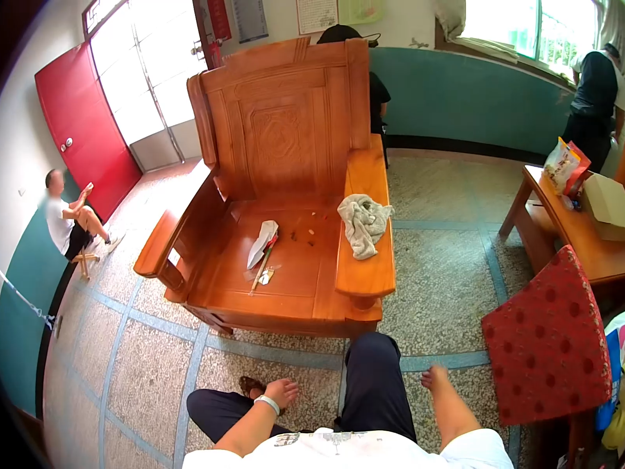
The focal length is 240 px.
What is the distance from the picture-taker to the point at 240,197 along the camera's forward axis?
1.071 meters

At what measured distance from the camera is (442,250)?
3.839 ft

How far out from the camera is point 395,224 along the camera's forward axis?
1343mm

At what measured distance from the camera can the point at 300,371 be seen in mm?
919

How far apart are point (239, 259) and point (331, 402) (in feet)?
2.243

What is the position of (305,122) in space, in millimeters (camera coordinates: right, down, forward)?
(-36, -437, 869)

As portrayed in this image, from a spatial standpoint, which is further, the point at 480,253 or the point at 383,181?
the point at 480,253

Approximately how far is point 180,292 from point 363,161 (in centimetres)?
81.1

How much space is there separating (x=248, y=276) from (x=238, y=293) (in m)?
0.072

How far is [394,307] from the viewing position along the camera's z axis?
102.5cm

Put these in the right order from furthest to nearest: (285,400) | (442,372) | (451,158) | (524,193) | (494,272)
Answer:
(451,158) → (494,272) → (524,193) → (285,400) → (442,372)

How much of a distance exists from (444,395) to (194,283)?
88.7 cm

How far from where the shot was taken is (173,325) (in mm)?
1173

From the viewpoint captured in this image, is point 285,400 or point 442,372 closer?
point 442,372

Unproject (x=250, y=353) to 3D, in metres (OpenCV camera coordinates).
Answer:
(-0.307, 0.554, 1.017)

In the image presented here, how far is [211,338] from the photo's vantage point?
3.574 ft

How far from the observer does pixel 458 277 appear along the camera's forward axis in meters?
1.050

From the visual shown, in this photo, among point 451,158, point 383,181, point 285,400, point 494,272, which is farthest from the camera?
point 451,158

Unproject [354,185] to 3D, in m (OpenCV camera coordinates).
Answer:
(0.121, -0.143, 0.692)

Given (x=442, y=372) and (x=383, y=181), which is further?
(x=383, y=181)

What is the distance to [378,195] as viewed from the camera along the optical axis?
2.117ft

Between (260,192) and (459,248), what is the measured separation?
108.5 cm

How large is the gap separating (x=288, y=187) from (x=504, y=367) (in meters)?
1.196
